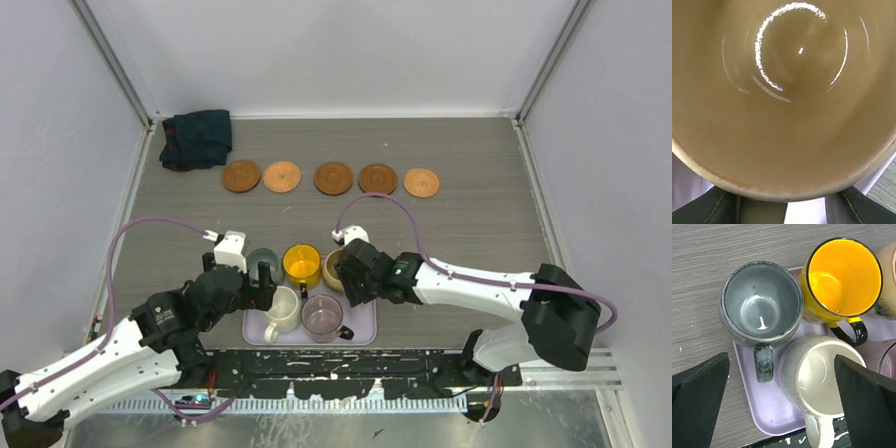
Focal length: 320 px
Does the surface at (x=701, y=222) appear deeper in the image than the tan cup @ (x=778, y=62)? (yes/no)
no
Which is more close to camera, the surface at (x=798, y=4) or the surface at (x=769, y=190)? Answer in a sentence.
Between the surface at (x=798, y=4) and the surface at (x=769, y=190), the one closer to the camera is the surface at (x=769, y=190).
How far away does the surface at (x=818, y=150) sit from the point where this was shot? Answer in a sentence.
From the viewpoint of this photo, the surface at (x=818, y=150) is 10.7 cm away.
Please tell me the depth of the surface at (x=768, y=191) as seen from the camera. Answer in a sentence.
The range from the camera to the surface at (x=768, y=191) is 9.6 cm.
